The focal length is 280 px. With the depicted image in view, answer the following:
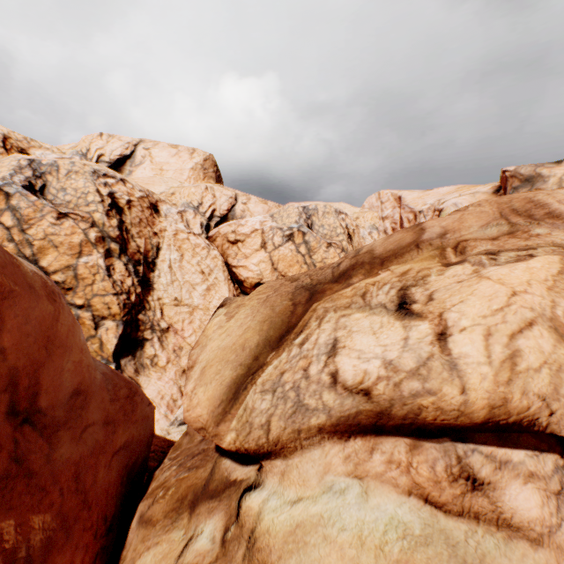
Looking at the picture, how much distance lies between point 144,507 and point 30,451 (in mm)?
3093

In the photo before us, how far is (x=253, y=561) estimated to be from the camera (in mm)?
4371

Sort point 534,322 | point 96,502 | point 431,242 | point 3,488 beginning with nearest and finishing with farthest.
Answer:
point 534,322 → point 3,488 → point 96,502 → point 431,242

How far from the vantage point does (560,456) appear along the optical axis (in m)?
3.62

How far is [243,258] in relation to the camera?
117 ft

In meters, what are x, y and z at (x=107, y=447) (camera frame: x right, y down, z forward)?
(-4.22, 3.99, 6.81)

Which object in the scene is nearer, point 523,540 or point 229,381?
point 523,540

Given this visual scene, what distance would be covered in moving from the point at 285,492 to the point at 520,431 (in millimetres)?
3631

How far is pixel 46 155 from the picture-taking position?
5750 cm

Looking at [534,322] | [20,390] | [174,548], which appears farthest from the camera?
[174,548]

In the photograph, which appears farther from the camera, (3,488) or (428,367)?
(3,488)

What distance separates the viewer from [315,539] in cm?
403

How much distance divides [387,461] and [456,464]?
95cm

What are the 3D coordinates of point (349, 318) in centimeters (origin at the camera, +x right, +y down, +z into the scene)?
(151, 82, 632)

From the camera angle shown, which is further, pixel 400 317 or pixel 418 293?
pixel 418 293

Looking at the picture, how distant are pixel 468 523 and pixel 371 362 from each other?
232cm

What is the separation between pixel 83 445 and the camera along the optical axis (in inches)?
232

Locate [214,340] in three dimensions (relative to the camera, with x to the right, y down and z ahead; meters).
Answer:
(-1.60, 1.39, 6.68)

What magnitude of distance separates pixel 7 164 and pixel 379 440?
3102cm

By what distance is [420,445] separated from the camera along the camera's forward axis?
4.19m

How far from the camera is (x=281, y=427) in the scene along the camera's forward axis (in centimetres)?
489

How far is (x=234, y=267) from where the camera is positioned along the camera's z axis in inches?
1382

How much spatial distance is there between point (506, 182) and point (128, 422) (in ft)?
142
